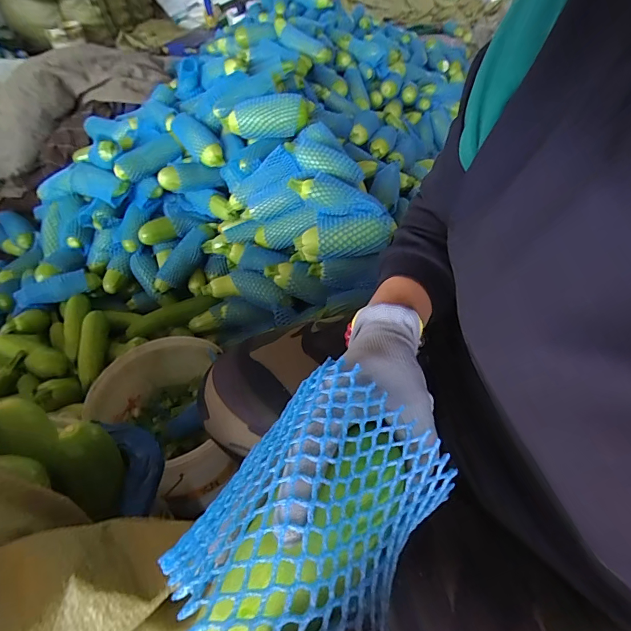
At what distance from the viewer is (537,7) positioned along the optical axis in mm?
217

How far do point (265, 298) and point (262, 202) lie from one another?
215 mm

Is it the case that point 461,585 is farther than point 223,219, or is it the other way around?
point 223,219

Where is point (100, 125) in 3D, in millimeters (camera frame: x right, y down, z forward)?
(-726, -643, 1366)

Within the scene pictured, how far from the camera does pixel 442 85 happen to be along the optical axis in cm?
170.3

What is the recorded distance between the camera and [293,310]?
87.9 cm

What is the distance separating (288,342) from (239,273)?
1.787 ft

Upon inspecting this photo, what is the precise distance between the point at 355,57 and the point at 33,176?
48.45 inches

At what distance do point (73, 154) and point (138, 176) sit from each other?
0.488m

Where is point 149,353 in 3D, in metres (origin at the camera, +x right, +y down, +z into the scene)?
(-0.318, 0.072, 0.772)

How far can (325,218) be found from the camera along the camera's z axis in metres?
0.840

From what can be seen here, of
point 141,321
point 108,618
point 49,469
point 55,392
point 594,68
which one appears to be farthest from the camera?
point 141,321

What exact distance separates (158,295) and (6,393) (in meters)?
0.387

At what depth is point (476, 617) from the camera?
11.45 inches

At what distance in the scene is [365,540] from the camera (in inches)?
7.97

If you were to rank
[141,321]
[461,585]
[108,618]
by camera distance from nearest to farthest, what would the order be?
1. [108,618]
2. [461,585]
3. [141,321]

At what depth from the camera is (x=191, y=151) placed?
3.367ft

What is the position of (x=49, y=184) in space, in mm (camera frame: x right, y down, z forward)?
(-793, -391, 1206)

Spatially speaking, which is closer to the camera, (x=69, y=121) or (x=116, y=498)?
(x=116, y=498)

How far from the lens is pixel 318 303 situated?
2.897 feet

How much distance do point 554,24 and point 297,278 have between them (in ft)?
2.225

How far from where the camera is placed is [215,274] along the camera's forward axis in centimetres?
104.4
